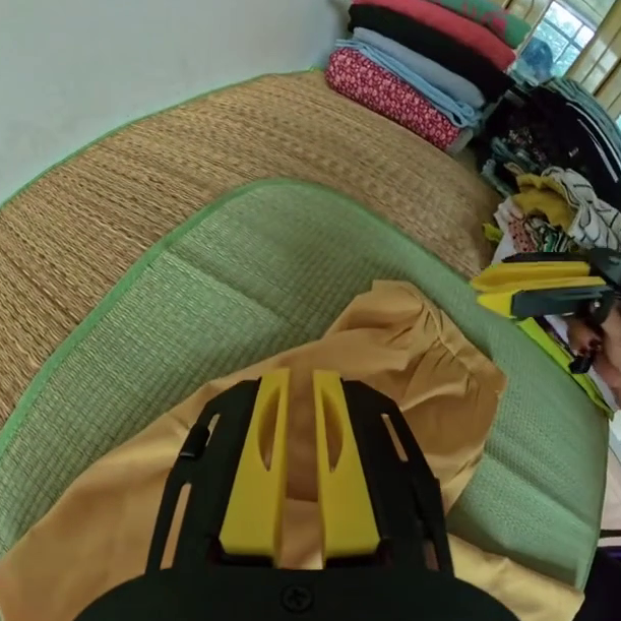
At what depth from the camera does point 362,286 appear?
370 mm

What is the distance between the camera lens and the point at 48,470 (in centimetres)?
16.6

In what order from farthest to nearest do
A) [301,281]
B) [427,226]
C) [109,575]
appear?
[427,226]
[301,281]
[109,575]

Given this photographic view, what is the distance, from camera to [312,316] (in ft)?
1.06

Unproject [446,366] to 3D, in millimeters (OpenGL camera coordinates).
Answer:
(169, -62, -328)

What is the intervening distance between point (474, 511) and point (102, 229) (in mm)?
583

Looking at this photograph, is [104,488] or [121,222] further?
[121,222]

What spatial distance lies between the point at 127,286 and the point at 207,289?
9.2cm

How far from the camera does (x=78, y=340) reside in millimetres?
237

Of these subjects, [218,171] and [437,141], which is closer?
[218,171]

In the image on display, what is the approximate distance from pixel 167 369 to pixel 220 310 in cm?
8.2

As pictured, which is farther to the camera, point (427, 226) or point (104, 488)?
point (427, 226)

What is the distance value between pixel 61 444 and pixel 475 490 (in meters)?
0.45

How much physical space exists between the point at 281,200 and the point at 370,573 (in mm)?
436

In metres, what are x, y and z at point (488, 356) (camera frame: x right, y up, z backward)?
(0.265, -0.054, -0.378)

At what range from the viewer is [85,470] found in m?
0.18

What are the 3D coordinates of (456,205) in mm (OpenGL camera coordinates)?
(316, 244, -580)

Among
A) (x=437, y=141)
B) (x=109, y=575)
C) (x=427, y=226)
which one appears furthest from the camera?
(x=437, y=141)

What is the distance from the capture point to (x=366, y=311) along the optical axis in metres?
0.33

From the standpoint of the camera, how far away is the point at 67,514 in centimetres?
14.2

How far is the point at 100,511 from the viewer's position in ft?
0.51

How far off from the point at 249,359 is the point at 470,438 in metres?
0.26

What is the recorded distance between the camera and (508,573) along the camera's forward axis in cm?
20.2
